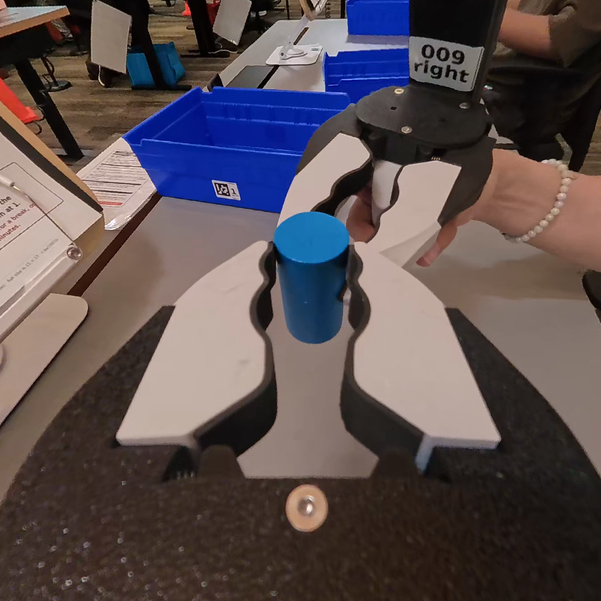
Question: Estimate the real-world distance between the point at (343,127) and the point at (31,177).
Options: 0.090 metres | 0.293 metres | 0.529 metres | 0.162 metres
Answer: 0.293 metres

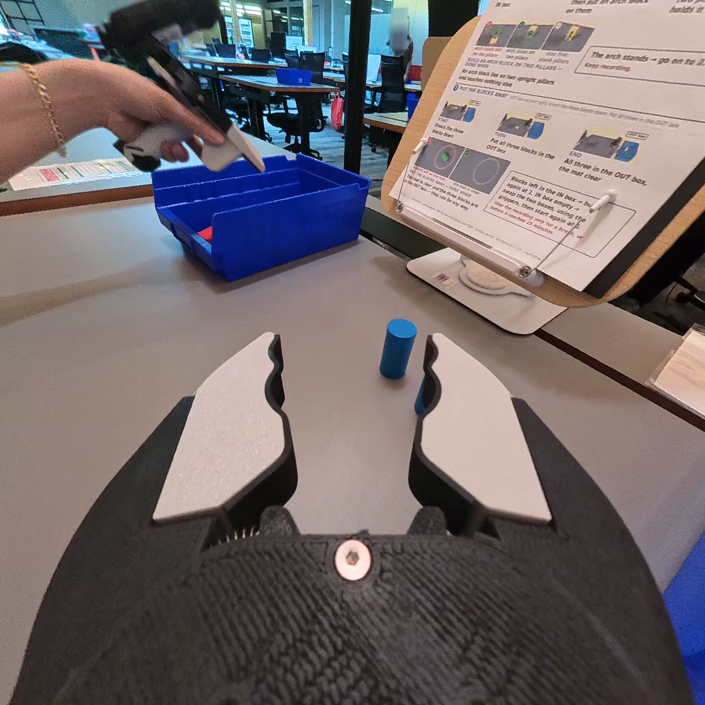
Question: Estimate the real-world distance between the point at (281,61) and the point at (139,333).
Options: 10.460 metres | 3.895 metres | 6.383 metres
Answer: 6.383 metres

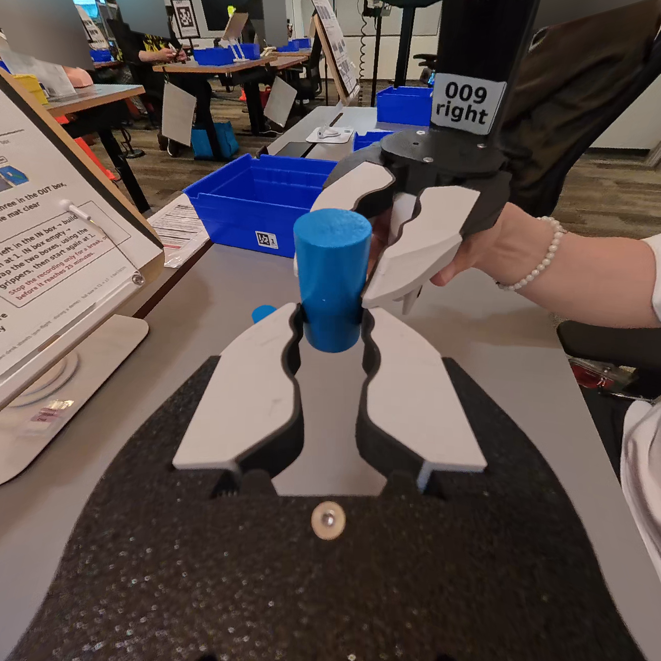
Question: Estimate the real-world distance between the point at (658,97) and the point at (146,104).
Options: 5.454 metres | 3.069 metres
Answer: 5.454 metres

